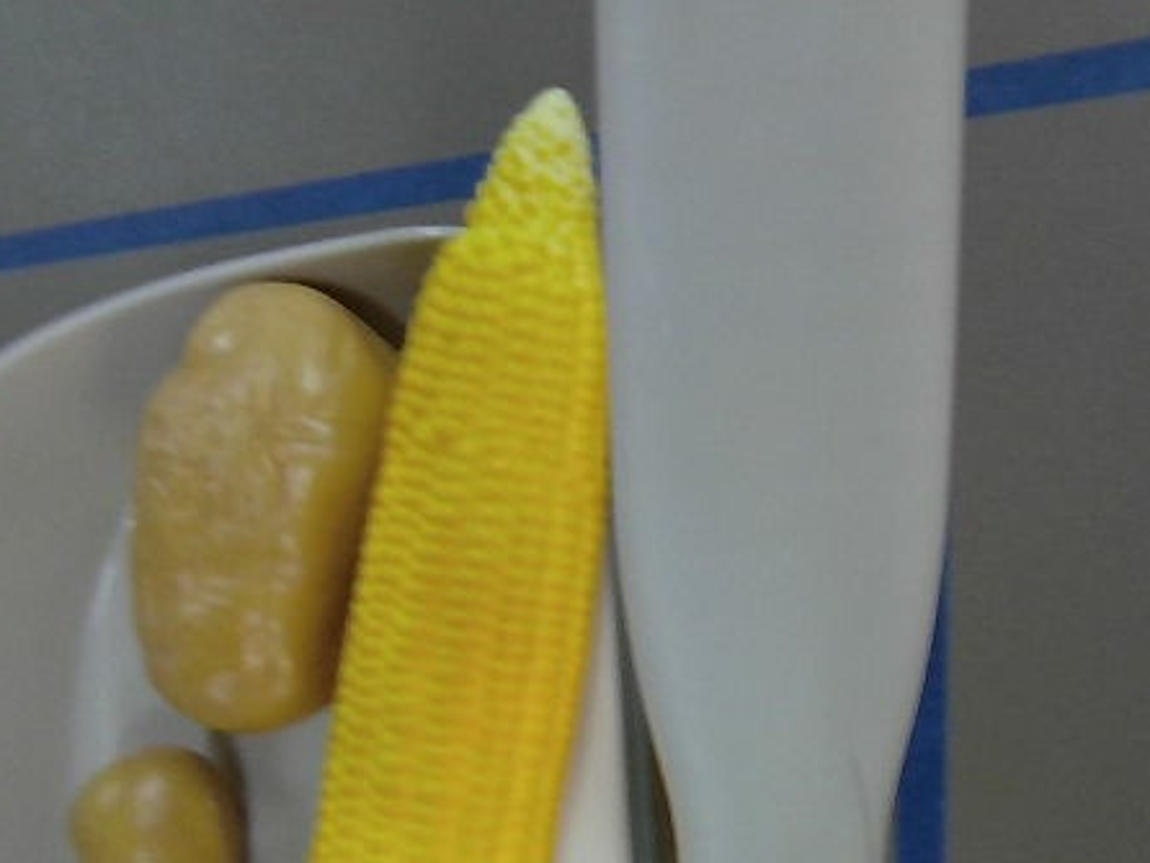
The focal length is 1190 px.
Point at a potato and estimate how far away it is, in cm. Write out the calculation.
Location: (256, 454)
Edge pixels: (203, 723), (290, 283)
Span in pixels = √((290 - 203)² + (723 - 283)²) = 449 px
True span ≈ 8.5 cm
Depth = focal length × true span / span in pixels = 1190 × 8.5 / 449 = 22.5 cm
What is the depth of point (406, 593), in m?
0.20
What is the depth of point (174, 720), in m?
0.28
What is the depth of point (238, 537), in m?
0.22
